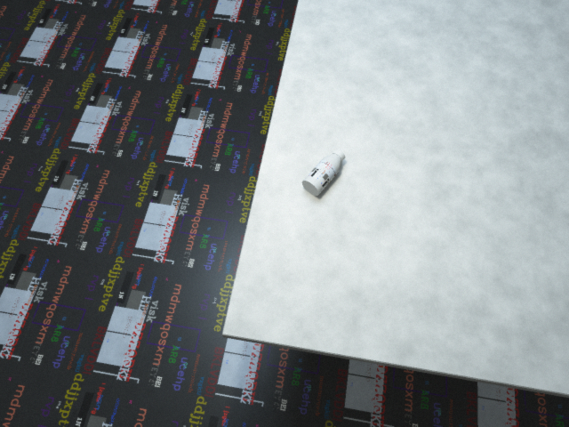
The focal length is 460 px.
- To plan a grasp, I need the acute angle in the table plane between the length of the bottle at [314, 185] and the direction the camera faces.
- 40 deg
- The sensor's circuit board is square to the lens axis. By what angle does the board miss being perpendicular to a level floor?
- 64 deg
